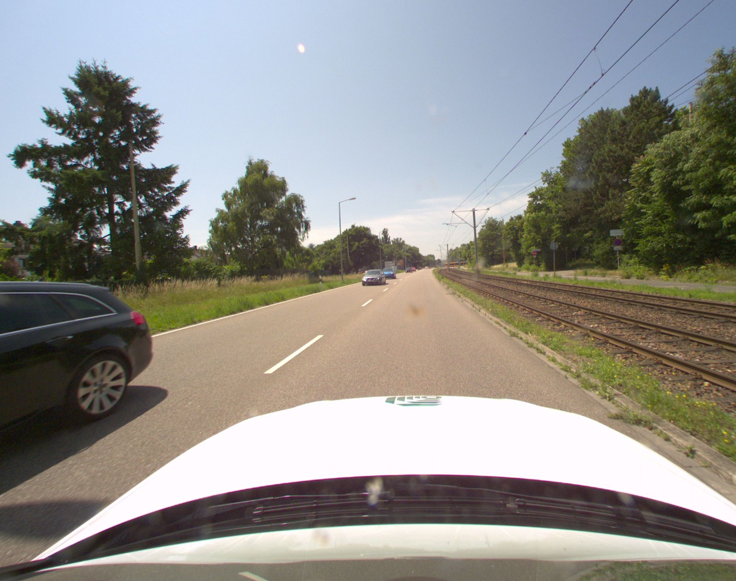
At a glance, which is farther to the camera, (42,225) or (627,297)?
(42,225)

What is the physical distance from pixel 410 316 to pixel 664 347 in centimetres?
624

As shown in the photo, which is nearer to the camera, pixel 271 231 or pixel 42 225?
pixel 42 225

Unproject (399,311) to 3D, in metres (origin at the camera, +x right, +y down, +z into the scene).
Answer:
(1.15, 0.71, 11.82)

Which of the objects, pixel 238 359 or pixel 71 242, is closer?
pixel 238 359

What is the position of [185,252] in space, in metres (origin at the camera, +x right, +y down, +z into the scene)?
(-14.24, -3.07, 29.22)

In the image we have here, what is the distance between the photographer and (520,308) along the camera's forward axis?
11123 millimetres

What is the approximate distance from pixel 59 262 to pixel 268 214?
52.9 ft

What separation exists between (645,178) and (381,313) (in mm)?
22616

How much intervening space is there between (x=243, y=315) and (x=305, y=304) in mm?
3188

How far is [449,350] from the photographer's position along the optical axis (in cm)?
616

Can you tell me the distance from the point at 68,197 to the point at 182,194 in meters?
6.69

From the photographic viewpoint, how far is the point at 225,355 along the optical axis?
6.69 metres

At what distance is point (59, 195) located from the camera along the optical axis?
2608 cm

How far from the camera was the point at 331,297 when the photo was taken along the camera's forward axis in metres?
18.9

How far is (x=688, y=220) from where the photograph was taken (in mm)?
18576

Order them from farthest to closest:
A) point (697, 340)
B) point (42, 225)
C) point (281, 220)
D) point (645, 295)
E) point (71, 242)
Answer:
point (281, 220) → point (71, 242) → point (42, 225) → point (645, 295) → point (697, 340)

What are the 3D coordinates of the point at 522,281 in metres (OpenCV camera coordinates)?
(11.79, -0.64, 24.91)

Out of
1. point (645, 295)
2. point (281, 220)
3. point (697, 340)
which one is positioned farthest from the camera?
point (281, 220)

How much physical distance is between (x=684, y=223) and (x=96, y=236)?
39241 millimetres

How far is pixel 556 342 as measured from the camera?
5.94 m

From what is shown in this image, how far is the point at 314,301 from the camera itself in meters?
16.7

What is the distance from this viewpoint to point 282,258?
46238mm
